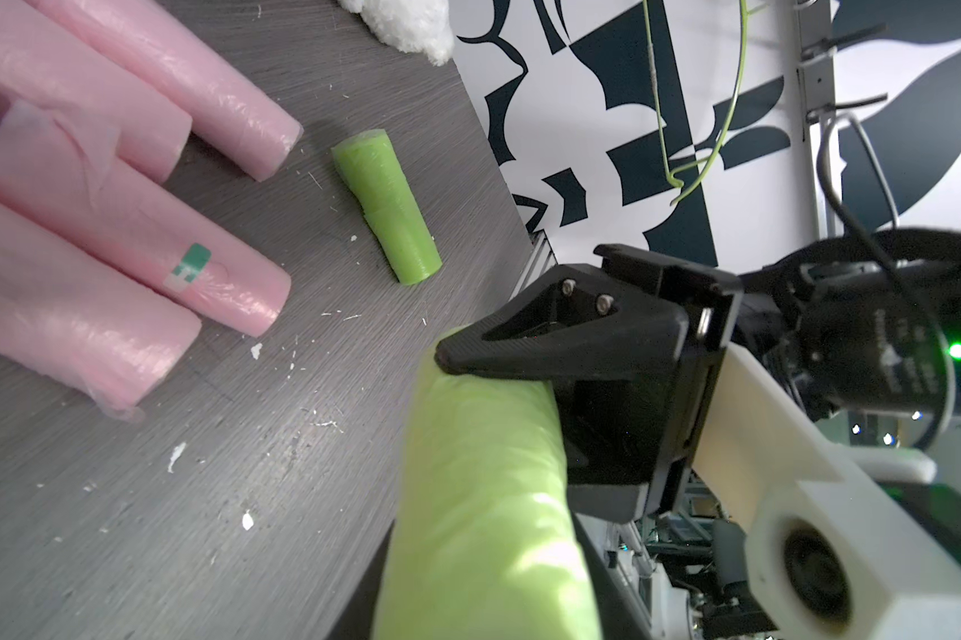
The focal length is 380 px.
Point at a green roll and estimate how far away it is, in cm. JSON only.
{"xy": [364, 156], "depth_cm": 34.1}
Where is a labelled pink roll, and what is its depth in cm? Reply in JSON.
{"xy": [29, 71], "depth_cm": 17.0}
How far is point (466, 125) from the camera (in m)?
0.589
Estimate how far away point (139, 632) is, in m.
0.198
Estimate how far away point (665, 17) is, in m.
0.530
